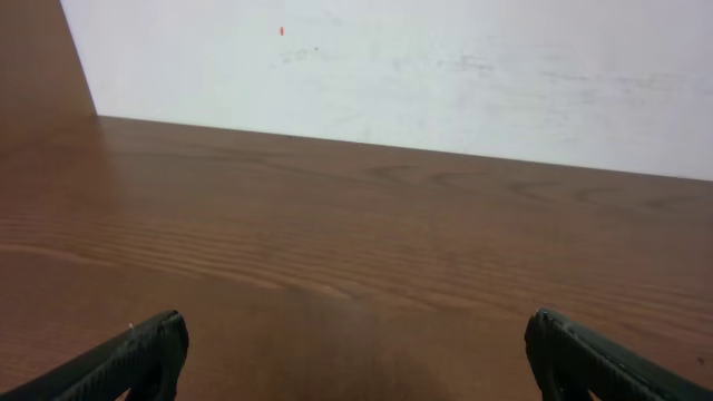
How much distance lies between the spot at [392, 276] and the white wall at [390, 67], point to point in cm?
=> 34.5
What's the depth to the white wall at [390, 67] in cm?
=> 55.2
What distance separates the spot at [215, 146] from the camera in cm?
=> 56.9
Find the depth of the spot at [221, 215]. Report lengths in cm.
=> 41.4
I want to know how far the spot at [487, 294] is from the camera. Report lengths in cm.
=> 33.7
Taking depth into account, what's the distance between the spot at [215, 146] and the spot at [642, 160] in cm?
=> 69.1
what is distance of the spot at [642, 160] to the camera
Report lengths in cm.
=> 58.6
